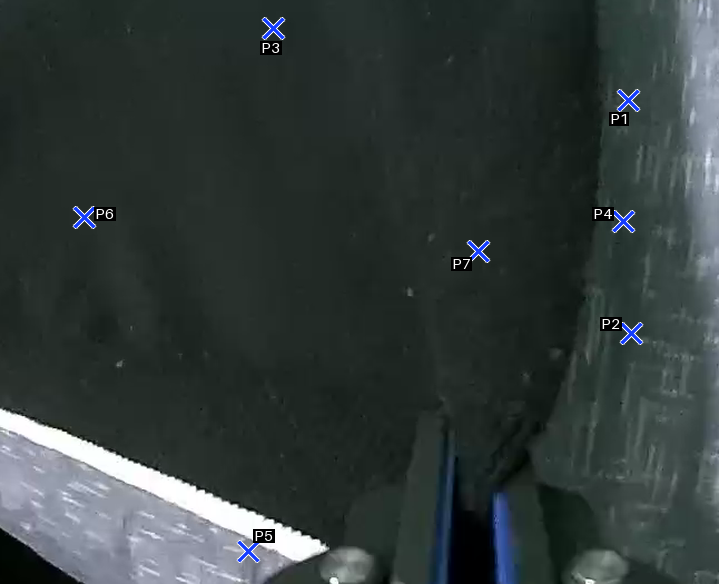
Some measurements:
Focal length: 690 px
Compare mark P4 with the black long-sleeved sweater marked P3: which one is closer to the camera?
Mark P4
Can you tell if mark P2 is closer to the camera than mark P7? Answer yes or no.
No
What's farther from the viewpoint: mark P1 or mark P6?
Mark P6
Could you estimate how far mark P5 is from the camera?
22.7 cm
